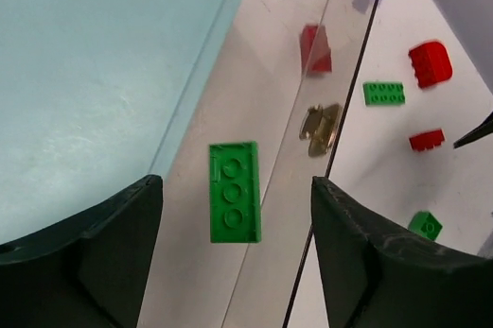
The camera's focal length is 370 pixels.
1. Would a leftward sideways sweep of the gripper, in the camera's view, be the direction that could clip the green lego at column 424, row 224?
no
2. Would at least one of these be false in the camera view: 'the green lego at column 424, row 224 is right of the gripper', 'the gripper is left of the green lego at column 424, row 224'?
no
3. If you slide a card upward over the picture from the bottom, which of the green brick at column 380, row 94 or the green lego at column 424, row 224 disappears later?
the green brick
